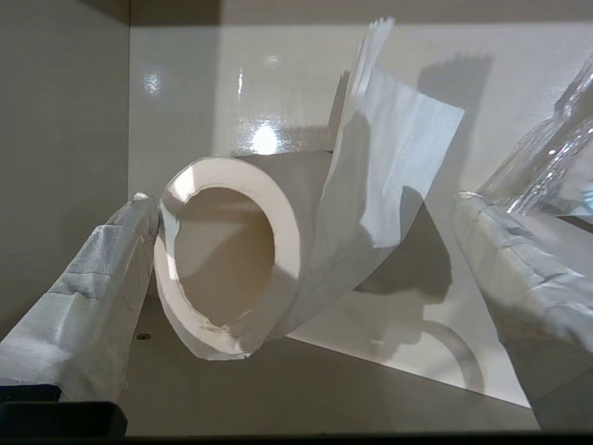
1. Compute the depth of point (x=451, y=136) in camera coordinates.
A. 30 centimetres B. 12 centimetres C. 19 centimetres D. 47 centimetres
C
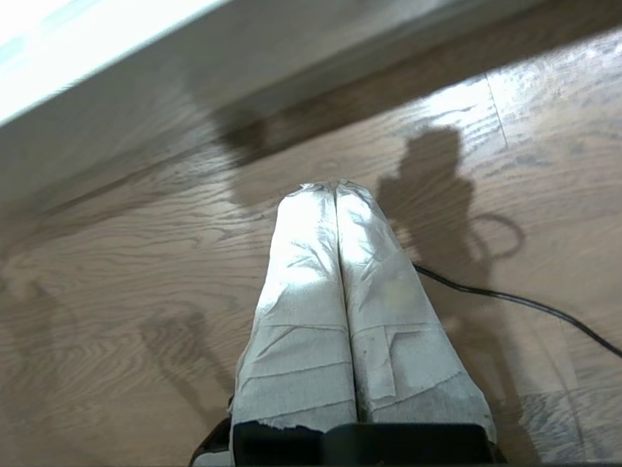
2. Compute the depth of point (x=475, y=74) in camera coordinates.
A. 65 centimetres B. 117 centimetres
A
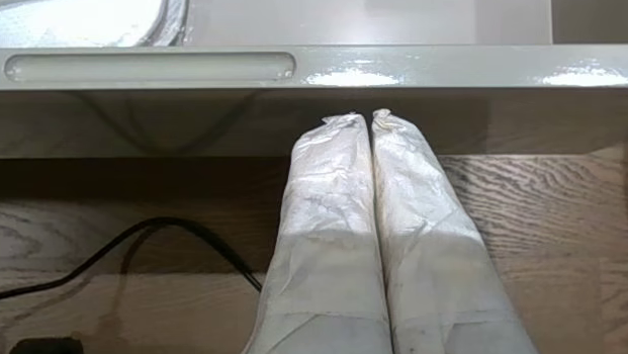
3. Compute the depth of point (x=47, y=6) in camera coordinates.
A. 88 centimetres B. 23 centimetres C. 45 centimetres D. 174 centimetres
C
